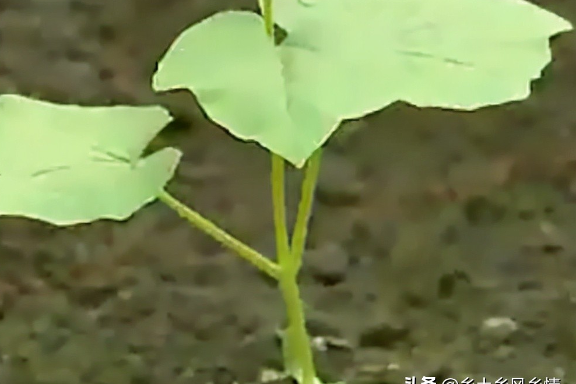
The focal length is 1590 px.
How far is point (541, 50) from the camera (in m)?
0.387
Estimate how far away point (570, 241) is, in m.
0.526
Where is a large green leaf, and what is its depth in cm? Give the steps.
Pixel: (357, 53)
Endpoints: (153, 80), (571, 26)
Span in the image = sqrt((571 - 153)^2 + (80 - 26)^2) = 421 px
Physical span ≈ 10.0 cm
Depth = focal length * physical span / span in the image = 1590 * 10.0 / 421 = 37.8 cm
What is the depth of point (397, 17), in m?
0.393
